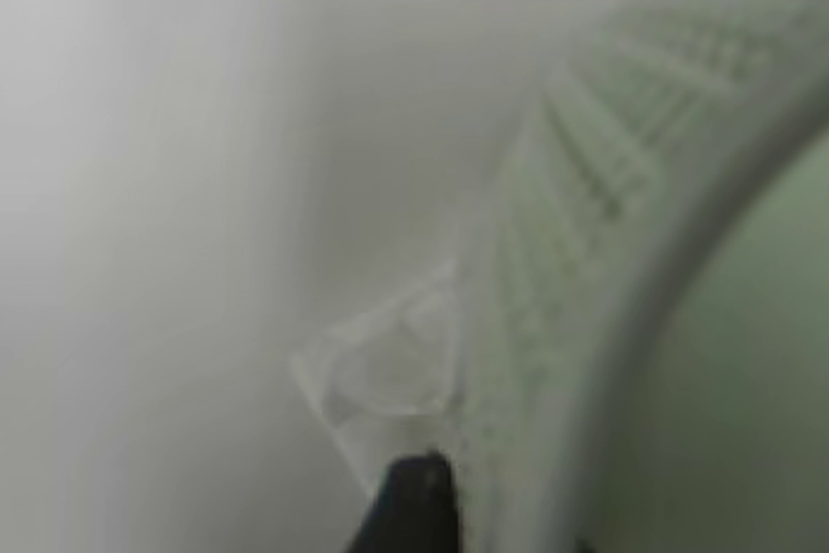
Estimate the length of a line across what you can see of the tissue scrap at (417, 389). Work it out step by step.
Physical span ≈ 2.3 cm
Endpoints: (367, 311), (448, 438)
Span in the image = √((448 − 367)² + (438 − 311)²) = 151 px
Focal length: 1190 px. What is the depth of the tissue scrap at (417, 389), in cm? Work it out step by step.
Distance from the camera = focal length × physical span / span in the image = 1190 × 2.3 / 151 = 18.1 cm
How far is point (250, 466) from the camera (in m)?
0.192
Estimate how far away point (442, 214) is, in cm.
18.5
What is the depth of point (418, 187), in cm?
18.4
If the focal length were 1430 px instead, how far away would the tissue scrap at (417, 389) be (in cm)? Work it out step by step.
Distance from the camera = focal length × physical span / span in the image = 1430 × 2.3 / 151 = 21.8 cm
